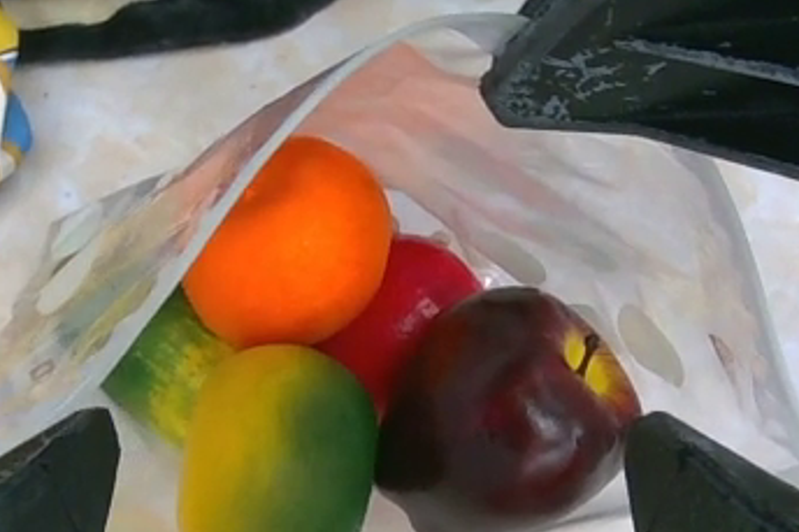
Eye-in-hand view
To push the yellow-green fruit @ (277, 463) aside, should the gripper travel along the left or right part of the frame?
left
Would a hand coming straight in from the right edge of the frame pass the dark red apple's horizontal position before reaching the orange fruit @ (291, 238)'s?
yes
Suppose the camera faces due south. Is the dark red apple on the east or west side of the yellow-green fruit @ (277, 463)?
west
